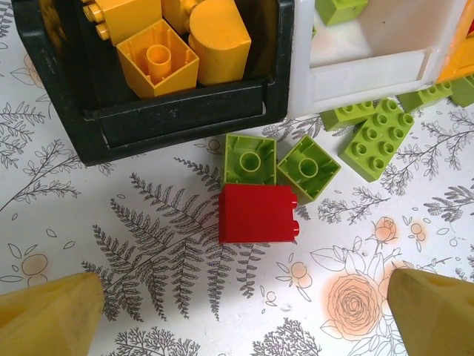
Q: From the camera's perspective, should a hand pushing the light green lego at x=306, y=170 sideways away from the gripper start on its right or left side?
A: Left.
Q: If the light green lego at x=306, y=170 were reflected across the gripper in the camera view, which side of the gripper would it end up on, left or right?
A: Left.
